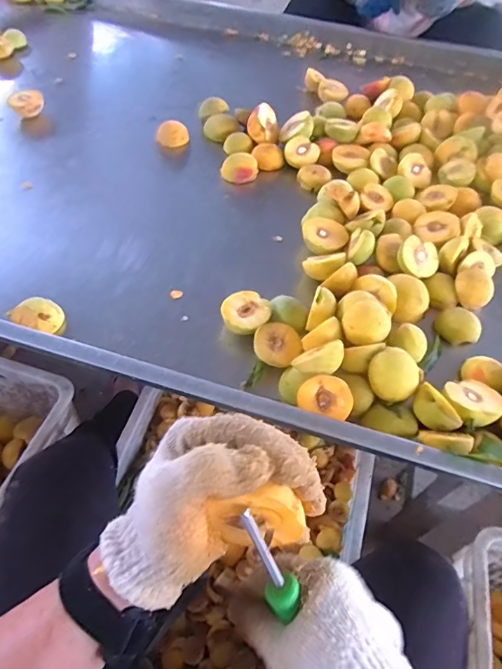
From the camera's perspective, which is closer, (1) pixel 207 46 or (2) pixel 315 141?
(2) pixel 315 141

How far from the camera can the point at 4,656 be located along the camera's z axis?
0.257 m

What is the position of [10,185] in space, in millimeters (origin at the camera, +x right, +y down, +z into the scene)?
(-404, -250, 762)

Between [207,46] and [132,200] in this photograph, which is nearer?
[132,200]

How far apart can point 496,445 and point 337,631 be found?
1.028 ft

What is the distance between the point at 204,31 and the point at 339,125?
548 millimetres

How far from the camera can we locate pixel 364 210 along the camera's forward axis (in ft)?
2.410

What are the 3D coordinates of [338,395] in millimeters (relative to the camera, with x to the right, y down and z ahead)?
(98, 69, 510)

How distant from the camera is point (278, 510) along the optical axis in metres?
0.265

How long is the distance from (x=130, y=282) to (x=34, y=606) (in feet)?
1.484

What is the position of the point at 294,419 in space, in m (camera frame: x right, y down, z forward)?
(0.046, 0.091, 0.487)

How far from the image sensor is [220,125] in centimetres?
85.9

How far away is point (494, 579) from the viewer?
0.694 metres

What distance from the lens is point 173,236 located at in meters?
0.707

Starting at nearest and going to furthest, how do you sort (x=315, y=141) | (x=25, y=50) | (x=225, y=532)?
(x=225, y=532)
(x=315, y=141)
(x=25, y=50)

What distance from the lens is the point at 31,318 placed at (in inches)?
22.71

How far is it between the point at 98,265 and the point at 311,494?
1.680 ft

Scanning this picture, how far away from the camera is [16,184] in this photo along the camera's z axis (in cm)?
76.4

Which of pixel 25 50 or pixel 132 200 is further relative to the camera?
pixel 25 50

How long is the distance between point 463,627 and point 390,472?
1.408 feet

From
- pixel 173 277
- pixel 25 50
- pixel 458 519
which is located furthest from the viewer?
pixel 25 50

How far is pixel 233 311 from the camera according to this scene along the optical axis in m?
0.593

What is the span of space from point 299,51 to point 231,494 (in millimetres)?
1186
